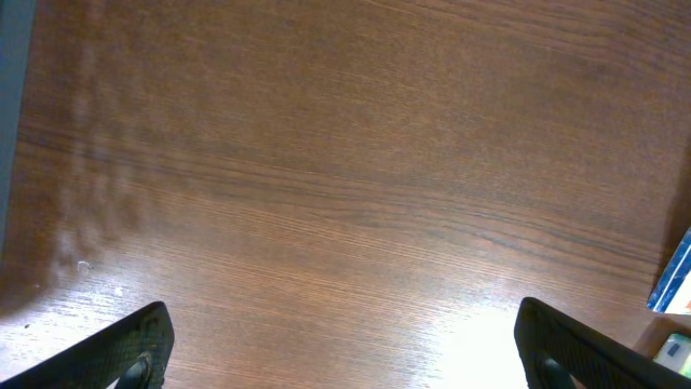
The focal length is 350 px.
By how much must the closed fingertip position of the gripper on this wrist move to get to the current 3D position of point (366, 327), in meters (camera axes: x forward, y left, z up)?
(0.220, -0.019, -0.086)

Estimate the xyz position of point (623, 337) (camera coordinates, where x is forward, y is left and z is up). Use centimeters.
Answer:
(32.1, -25.6, -13.2)

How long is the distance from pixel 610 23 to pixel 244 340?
0.399 m

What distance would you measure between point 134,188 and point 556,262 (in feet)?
1.198

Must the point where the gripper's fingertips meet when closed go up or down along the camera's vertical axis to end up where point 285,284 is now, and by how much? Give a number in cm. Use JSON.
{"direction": "down", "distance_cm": 4.5}

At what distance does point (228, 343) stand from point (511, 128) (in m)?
0.307

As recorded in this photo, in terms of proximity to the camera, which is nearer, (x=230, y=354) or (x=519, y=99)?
(x=519, y=99)

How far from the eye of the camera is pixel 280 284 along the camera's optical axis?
30.6cm

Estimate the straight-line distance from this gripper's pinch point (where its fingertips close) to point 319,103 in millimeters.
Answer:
210

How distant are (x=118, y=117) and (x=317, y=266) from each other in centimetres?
20.1

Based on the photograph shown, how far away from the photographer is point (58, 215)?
292 mm

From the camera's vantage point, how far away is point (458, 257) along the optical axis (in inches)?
11.93

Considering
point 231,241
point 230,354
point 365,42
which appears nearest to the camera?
point 365,42

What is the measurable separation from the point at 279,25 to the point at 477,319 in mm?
298

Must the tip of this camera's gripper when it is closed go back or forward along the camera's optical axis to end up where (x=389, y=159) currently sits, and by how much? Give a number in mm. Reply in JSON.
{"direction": "forward", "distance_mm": 190}

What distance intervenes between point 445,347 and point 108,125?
0.345m

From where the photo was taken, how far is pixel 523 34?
26.7 centimetres

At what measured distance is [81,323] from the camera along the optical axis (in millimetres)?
312

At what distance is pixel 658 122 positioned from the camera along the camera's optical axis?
281 millimetres

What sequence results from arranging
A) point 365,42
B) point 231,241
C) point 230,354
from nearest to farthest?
point 365,42 → point 231,241 → point 230,354

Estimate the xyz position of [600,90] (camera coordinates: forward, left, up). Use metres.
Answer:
(0.276, -0.202, 0.083)

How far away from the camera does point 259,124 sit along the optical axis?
27.9cm

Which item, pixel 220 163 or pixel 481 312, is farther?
pixel 481 312

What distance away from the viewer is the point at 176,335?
1.034 feet

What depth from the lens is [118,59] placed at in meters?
0.268

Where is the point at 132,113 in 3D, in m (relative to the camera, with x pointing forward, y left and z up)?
(0.276, 0.170, 0.064)

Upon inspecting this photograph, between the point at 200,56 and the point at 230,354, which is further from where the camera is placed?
the point at 230,354
